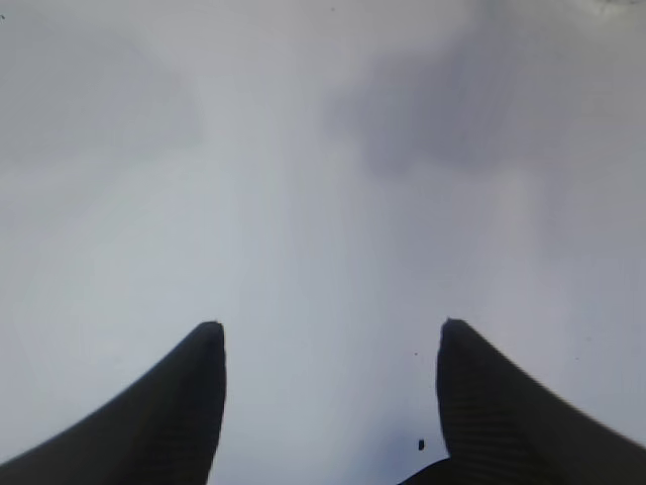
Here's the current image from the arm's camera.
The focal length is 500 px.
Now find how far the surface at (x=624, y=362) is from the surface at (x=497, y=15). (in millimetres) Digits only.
209
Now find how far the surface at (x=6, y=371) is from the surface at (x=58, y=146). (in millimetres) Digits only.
119
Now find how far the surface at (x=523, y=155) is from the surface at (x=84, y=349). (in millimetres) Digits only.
253
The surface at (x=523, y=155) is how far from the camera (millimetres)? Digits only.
268
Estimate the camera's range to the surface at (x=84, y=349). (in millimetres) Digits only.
259
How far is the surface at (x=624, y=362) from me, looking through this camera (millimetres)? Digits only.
293
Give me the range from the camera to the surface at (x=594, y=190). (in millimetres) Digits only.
275
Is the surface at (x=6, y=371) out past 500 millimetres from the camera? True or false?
False
